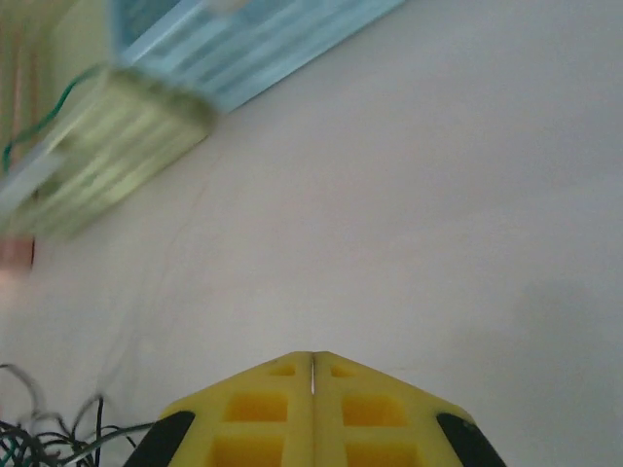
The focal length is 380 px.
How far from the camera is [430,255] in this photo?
0.583ft

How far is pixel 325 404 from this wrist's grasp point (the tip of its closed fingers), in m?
0.027

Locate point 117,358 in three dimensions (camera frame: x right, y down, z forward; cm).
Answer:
(-14.2, 9.3, 28.1)

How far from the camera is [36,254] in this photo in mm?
372

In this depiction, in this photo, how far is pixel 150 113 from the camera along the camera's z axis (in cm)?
22.3

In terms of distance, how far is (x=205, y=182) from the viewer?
0.867 feet

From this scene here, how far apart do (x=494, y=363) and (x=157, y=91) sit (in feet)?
0.735

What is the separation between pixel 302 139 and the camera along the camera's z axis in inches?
8.98

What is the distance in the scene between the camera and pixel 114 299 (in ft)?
0.968

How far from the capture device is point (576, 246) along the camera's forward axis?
0.149m

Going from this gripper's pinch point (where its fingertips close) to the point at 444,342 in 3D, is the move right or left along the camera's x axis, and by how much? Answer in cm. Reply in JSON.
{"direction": "right", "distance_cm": 5.8}

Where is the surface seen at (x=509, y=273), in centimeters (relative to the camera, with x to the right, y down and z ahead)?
(8.4, 1.7, 15.9)

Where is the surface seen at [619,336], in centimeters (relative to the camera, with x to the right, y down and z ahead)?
(11.3, 3.7, 13.8)

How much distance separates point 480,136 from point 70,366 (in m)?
0.342

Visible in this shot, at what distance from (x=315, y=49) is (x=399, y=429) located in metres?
0.210

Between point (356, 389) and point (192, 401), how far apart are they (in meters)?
0.030

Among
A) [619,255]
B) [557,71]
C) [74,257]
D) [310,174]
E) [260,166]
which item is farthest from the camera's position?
[74,257]

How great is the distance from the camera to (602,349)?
140 millimetres

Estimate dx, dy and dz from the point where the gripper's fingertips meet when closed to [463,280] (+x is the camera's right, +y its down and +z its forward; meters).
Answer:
(0.067, -0.013, 0.075)

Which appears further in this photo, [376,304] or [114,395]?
[114,395]

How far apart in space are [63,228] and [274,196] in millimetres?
202

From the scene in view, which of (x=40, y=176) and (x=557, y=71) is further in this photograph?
(x=40, y=176)

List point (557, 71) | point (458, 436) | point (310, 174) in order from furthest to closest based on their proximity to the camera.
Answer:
point (310, 174), point (557, 71), point (458, 436)

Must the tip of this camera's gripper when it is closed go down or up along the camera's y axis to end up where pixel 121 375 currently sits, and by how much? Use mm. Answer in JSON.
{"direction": "down", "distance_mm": 69}

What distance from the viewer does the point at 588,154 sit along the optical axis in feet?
0.501

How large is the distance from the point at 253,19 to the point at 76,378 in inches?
11.68

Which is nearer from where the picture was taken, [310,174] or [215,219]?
[310,174]
